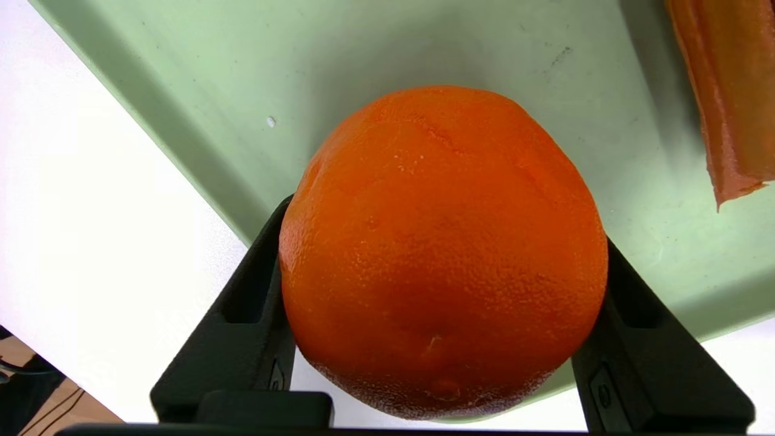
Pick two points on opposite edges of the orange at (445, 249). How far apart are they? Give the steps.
Real span: about 6.4 cm
Edge pixels: (322, 373), (553, 142)
Apparent span = sqrt((553 - 322)^2 + (373 - 142)^2) = 327 px
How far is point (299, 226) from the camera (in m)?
0.075
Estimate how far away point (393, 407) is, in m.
0.076
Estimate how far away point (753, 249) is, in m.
0.130
